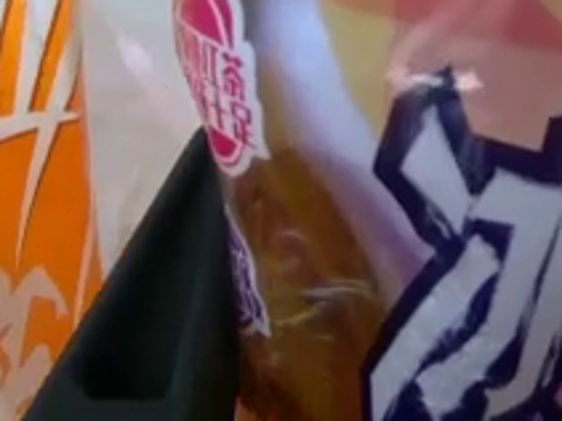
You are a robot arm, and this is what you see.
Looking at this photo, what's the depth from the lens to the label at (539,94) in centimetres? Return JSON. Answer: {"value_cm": 6.2}
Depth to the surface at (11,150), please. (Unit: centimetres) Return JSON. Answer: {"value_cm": 11.8}
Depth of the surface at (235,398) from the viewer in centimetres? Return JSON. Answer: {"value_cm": 9.6}
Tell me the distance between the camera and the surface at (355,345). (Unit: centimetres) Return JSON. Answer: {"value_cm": 7.8}
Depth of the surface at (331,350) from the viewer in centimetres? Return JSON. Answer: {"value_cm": 8.1}
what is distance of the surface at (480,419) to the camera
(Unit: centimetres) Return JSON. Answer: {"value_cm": 7.7}
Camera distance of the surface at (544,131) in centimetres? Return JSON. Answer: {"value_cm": 6.3}
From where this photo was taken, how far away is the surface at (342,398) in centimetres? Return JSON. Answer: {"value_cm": 8.3}
